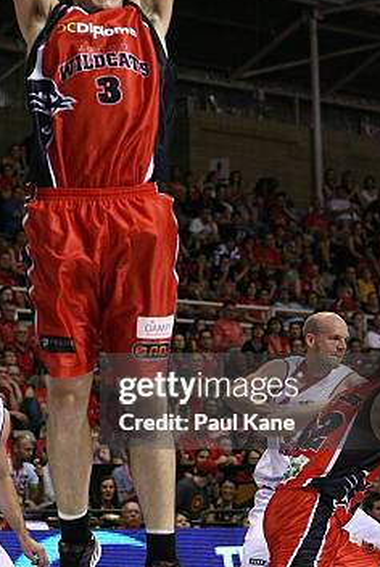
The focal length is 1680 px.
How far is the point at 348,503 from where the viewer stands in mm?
8927

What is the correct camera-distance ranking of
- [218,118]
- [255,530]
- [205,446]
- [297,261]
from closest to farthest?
[255,530] → [205,446] → [297,261] → [218,118]

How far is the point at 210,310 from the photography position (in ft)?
69.2

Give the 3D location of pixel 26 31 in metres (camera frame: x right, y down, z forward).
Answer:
(-0.63, -0.97, 6.46)

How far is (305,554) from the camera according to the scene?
864 cm

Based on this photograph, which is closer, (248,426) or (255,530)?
(255,530)

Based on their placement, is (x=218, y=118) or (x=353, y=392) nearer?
(x=353, y=392)

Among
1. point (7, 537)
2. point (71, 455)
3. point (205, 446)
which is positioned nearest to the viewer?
point (71, 455)

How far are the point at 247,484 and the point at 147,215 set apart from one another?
414 inches

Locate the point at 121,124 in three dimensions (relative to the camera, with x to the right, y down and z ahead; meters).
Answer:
(-0.26, -0.60, 6.35)

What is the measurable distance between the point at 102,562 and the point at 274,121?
1866 centimetres

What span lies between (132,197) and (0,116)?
23.0 meters

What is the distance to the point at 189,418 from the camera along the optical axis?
58.1ft

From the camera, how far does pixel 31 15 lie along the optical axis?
646 cm

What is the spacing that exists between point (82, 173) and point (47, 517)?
330 inches

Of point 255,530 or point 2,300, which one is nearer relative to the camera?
point 255,530

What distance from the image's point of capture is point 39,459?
1558 cm

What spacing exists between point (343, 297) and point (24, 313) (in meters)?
5.67

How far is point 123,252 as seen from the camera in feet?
20.8

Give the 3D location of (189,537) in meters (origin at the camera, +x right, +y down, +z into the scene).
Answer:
(-0.01, 2.23, 14.83)

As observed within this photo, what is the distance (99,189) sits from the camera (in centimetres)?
638

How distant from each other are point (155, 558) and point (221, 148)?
24.4 meters

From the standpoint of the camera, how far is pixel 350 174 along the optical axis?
2917 cm
